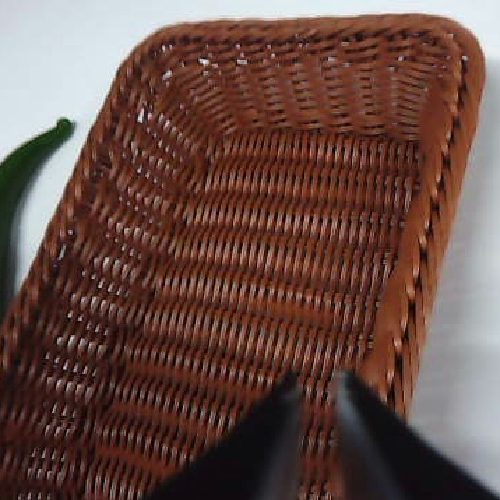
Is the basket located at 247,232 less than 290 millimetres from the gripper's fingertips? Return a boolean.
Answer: True
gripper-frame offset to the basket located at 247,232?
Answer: 38 millimetres left, 31 millimetres down and 211 millimetres forward
